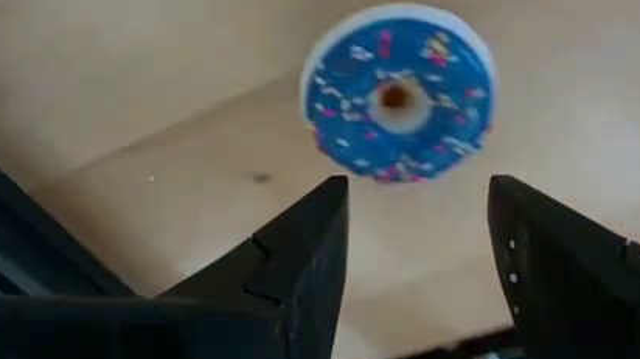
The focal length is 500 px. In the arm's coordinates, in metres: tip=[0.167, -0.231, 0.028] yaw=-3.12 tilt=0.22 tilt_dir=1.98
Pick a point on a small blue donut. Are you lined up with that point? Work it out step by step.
Small blue donut: at (400, 66)
Going straight down, the gripper lands at: (387, 128)
Gap right in the image ≈ 0.002 m
Gap up in the image ≈ 0.018 m
Image right, in the arm's axes = (cos(yaw), sin(yaw)) = (cos(-3.12), sin(-3.12)) = (-1.000, -0.022)
Image up, in the arm's axes = (-sin(yaw), cos(yaw)) = (0.022, -1.000)
Move = gap right × image right + gap up × image up = 0.002 × (-1.000, -0.022) + 0.018 × (0.022, -1.000) = (-0.002, -0.018) m
Goal = tip + move = (0.167, -0.231) + (-0.002, -0.018) = (0.165, -0.249) m
Length of the move = √((-0.002)² + (-0.018)²) = 0.018 m
Lined up (within 0.02 m)? 0.018 < 0.02, so yes
